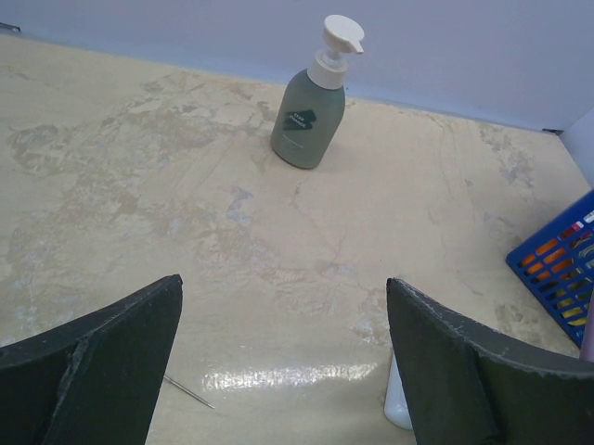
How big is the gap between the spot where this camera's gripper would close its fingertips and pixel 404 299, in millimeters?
49

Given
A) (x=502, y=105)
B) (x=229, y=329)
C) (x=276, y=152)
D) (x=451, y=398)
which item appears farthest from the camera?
(x=502, y=105)

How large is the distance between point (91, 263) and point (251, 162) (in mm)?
245

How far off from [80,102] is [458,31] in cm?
61.7

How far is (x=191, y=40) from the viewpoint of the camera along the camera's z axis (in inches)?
23.07

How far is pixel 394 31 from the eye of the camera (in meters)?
0.613

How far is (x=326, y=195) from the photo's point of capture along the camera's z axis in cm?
53.6

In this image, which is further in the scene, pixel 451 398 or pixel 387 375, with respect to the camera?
pixel 387 375

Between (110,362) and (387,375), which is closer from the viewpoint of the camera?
(110,362)

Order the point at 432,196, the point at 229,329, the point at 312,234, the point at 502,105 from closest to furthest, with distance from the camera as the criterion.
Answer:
the point at 229,329 < the point at 312,234 < the point at 432,196 < the point at 502,105

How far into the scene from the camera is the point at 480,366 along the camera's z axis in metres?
0.072

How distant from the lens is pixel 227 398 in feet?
1.180

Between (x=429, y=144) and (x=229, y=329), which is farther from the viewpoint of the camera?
(x=429, y=144)

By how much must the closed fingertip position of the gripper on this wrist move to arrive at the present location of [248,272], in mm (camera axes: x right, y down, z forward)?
(-58, 32, 289)

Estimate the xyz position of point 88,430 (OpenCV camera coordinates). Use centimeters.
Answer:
(-4.9, 4.7, 8.2)

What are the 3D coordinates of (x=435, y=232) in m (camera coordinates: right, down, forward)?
(0.207, 0.010, 0.562)

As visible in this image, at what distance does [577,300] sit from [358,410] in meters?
0.351

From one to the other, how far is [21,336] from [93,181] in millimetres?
188

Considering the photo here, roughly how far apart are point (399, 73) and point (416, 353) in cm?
67.9

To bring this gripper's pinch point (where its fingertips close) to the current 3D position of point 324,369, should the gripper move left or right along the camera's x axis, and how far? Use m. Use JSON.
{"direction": "right", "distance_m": 0.032}

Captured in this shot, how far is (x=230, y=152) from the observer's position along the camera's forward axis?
524mm

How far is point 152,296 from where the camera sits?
0.118m

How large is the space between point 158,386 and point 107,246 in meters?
0.328

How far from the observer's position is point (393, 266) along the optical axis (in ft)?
1.656

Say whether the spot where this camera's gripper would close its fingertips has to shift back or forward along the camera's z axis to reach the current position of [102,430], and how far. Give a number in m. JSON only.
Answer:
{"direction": "back", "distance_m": 0.060}

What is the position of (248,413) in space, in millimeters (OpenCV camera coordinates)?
(-55, 187, 359)

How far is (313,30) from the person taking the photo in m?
0.594
